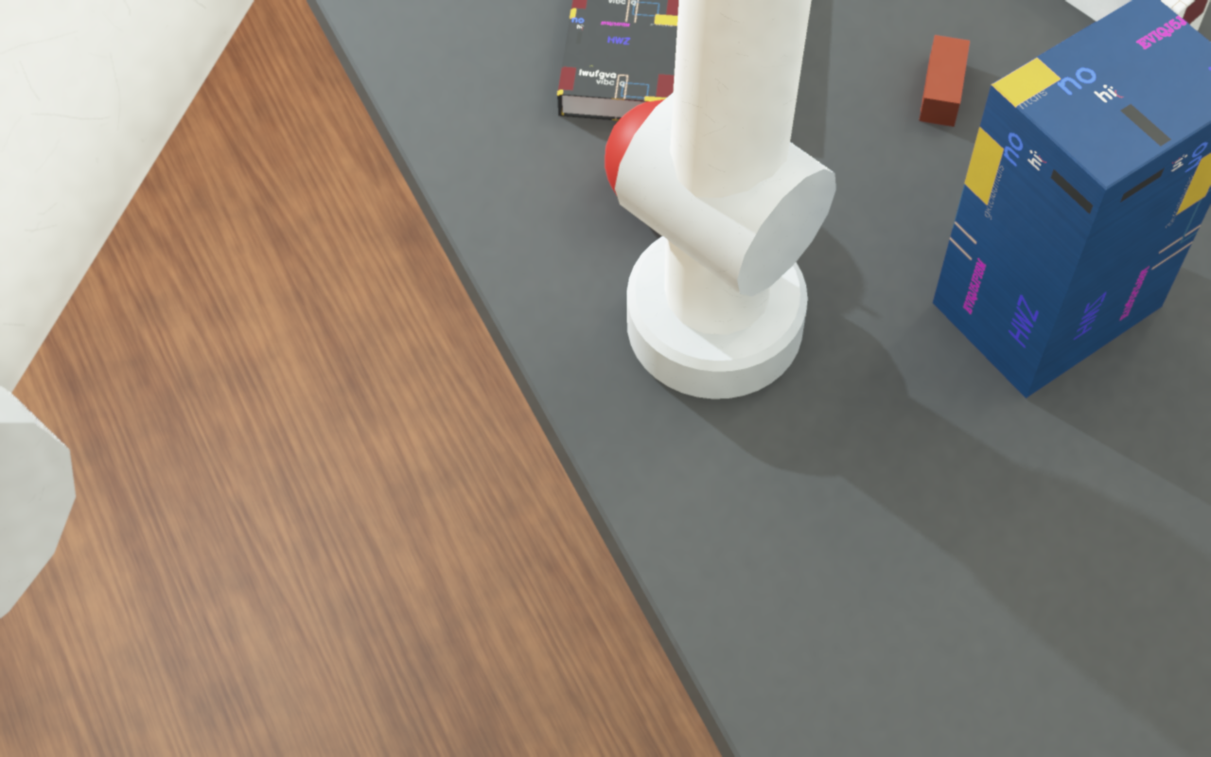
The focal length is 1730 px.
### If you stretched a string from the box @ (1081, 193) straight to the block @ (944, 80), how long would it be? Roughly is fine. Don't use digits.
Two hundred thirty-eight millimetres.

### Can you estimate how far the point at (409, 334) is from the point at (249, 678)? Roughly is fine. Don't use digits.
Four hundred ten millimetres.

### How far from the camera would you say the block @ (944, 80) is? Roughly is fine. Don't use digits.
Nine hundred eighty-four millimetres.

